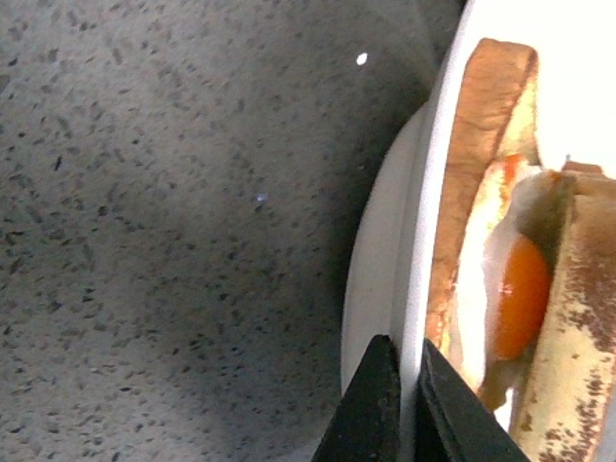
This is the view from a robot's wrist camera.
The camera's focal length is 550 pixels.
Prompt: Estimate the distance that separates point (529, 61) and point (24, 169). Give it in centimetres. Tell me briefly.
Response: roughly 11.8 centimetres

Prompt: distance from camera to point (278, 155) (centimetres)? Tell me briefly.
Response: 15.1 centimetres, roughly.

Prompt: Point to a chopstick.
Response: I don't see any chopstick in this image.

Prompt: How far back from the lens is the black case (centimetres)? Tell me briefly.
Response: I can't tell, because I don't see any black case.

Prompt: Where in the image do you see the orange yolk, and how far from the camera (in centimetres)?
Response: (521, 298), 14.8 centimetres

